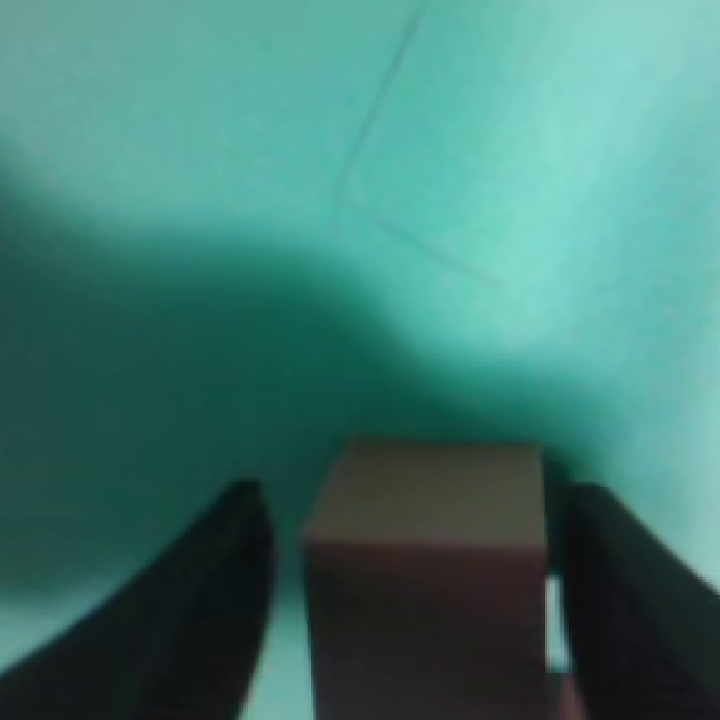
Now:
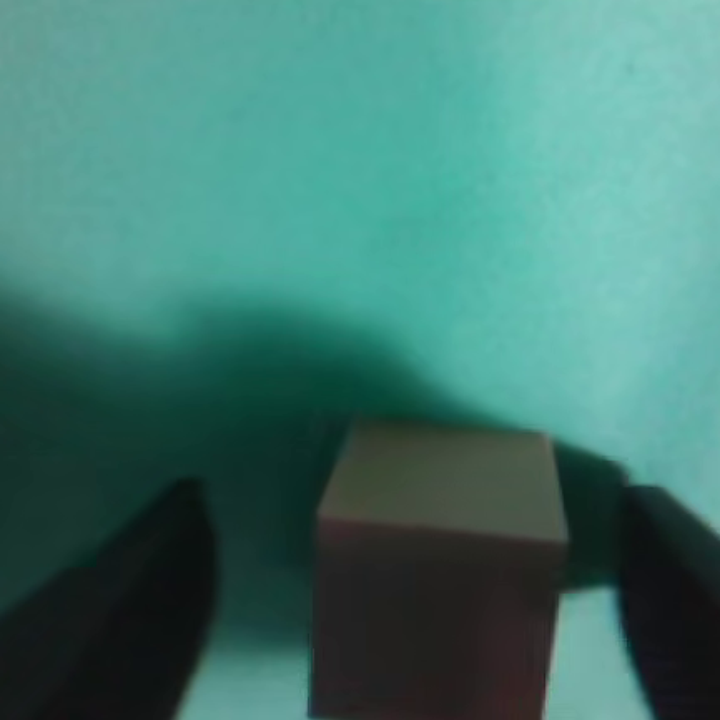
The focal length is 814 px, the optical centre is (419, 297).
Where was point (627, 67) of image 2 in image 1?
out of view
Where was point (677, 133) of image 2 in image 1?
out of view
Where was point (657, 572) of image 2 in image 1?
on the gripper
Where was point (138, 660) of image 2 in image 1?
on the gripper
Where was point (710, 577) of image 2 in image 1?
on the gripper
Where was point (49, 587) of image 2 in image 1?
on the gripper
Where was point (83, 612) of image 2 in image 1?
on the gripper
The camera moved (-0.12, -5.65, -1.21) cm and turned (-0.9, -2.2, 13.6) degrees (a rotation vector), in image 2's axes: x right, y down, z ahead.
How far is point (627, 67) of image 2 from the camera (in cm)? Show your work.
In image 1: out of view, so can't triangulate
Depth ≈ 11.2 cm
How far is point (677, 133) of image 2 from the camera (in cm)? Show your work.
In image 1: out of view, so can't triangulate
Depth ≈ 11.3 cm
